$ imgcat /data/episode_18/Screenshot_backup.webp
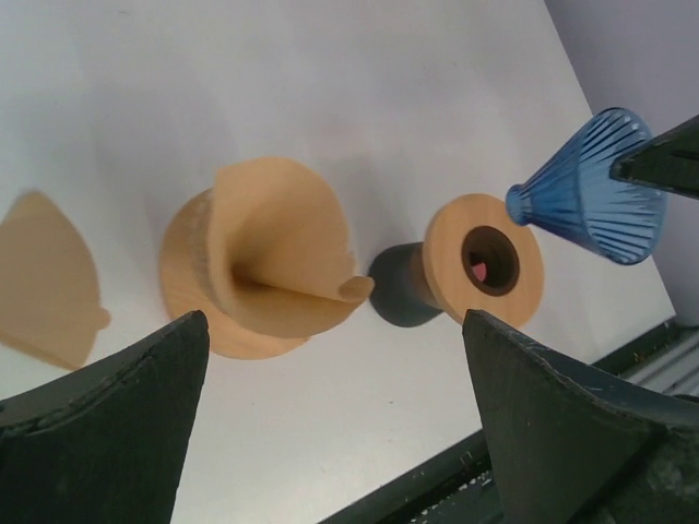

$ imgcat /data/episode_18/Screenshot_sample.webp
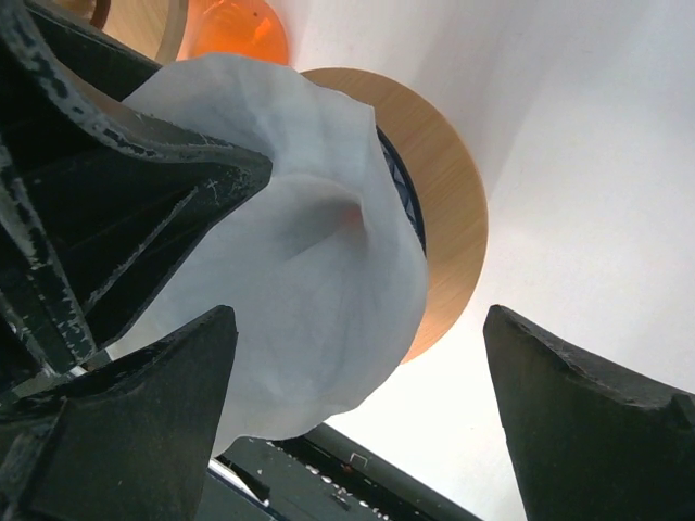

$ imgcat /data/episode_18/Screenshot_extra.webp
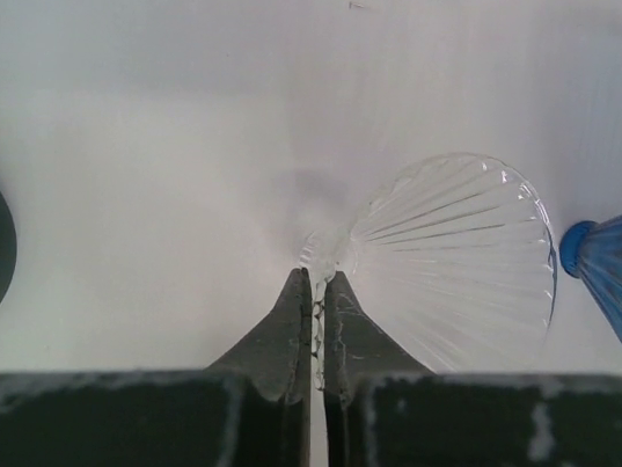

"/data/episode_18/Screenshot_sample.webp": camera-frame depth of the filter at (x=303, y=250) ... 176 millimetres
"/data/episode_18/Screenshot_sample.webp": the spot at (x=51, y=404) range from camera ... 75 millimetres
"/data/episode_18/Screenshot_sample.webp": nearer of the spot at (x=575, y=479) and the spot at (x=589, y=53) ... the spot at (x=575, y=479)
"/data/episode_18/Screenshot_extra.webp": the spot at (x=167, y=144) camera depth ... 205 millimetres
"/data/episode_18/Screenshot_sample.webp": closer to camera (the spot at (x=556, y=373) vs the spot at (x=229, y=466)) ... the spot at (x=556, y=373)
